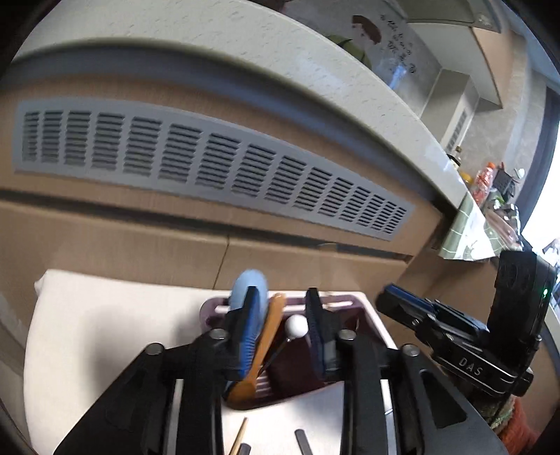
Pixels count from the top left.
Prompt: Checking: how far is the spot at pixel [391, 353] from my camera right now? No need to be exact.
Response: It's about 3 inches away.

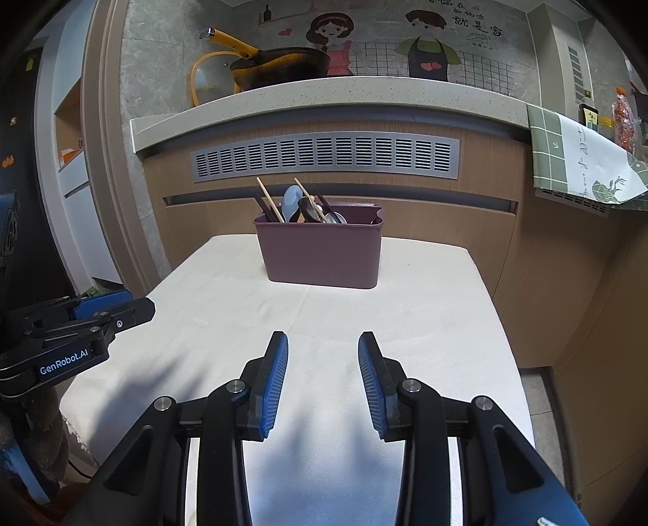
Prompt: Checking: how far is the spot at pixel [459, 85] from my camera right now? No need to be exact.
Response: It's about 11 inches away.

